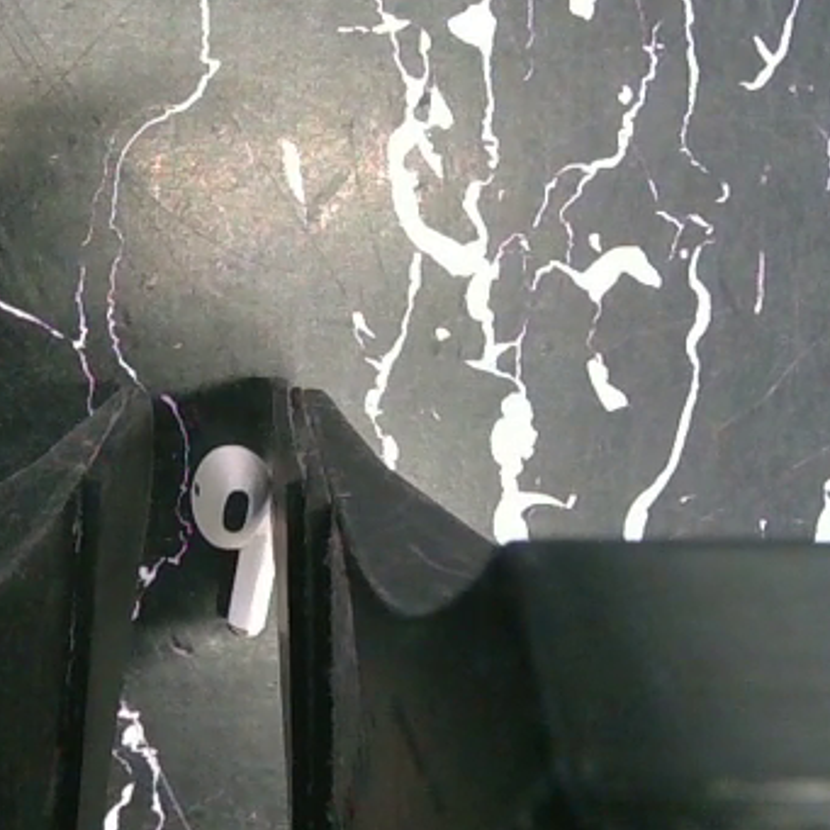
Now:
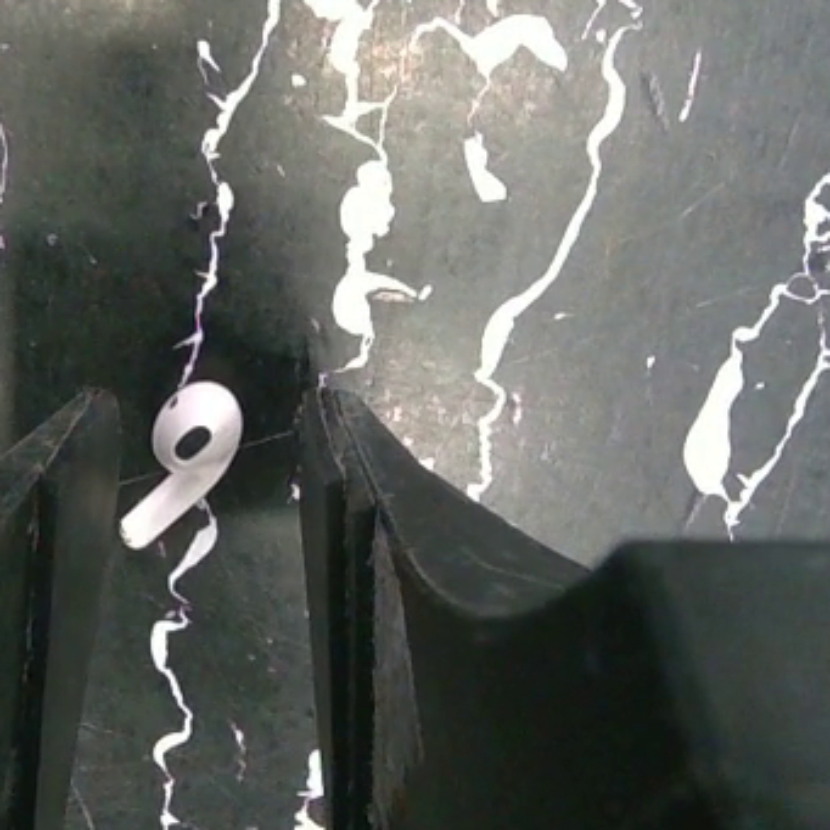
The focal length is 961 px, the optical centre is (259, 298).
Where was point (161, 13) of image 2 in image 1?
[318, 293]
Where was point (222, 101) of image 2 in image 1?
[379, 362]
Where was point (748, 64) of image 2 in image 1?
[801, 258]
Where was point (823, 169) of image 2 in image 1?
out of view
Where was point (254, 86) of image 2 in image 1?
[405, 345]
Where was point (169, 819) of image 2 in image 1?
out of view
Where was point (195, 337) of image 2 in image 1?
hidden
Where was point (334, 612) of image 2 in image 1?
on the gripper
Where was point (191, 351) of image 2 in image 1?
hidden
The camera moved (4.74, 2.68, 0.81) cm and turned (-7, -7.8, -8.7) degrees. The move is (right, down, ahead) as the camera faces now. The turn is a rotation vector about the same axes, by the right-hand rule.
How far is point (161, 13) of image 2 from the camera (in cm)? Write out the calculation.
In image 1: (318, 293)
Lens distortion: small
Without the rotation = (318, 293) rotated by (7, 7.8, 8.7) degrees = (461, 193)
Parallax in x = 461 - 161 = 300 px
Pixels from centre = 461 - 259 = 202 px
Depth = (focal length · move right - pixels from centre · move ahead) / parallax = (961 · 4.74 - 202 · 0.81) / 300 = (4555.14 - 163.62) / 300 = 4391.52 / 300 = 14.6 cm
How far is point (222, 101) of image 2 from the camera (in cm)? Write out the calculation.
In image 1: (379, 362)
Lens distortion: small
Without the rotation = (379, 362) rotated by (7, 7.8, 8.7) degrees = (512, 273)
Parallax in x = 512 - 222 = 290 px
Pixels from centre = 512 - 259 = 253 px
Depth = (focal length · move right - pixels from centre · move ahead) / parallax = (961 · 4.74 - 253 · 0.81) / 290 = (4555.14 - 204.93) / 290 = 4350.21 / 290 = 15.0 cm
